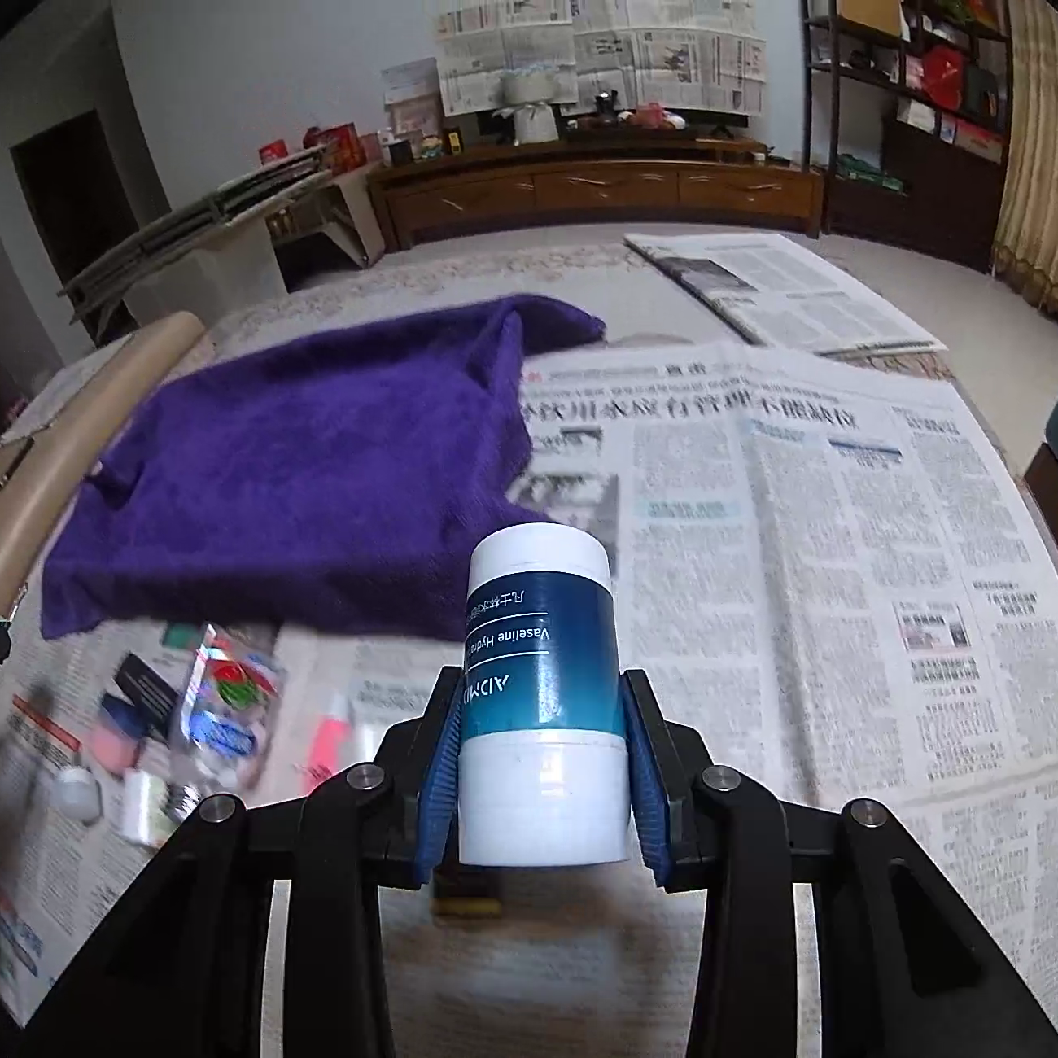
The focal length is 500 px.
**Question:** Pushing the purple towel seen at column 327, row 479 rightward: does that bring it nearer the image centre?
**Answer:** yes

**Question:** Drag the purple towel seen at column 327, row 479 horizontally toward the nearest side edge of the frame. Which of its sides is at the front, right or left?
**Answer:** left

